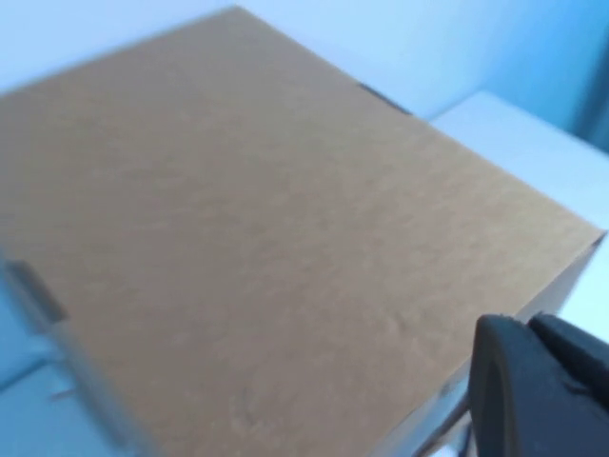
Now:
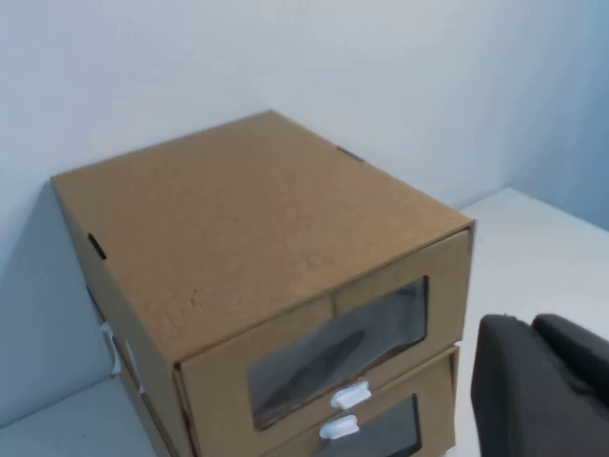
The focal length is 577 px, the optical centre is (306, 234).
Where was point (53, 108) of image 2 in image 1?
out of view
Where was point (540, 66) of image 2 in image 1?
out of view
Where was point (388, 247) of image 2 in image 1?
[511, 288]
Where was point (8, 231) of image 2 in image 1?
out of view
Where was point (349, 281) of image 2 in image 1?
hidden
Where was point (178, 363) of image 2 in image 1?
out of view
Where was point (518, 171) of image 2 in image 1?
[493, 69]
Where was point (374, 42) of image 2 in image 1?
out of view
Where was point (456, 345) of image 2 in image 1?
hidden
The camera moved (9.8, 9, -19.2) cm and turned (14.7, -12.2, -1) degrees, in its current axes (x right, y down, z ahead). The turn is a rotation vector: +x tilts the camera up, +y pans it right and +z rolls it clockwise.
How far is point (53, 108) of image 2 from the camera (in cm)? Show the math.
Match in image 1: out of view, so can't triangulate
Estimated depth ≈ 58.0 cm
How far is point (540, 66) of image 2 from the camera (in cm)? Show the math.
Match in image 1: out of view, so can't triangulate
Estimated depth ≈ 93.7 cm
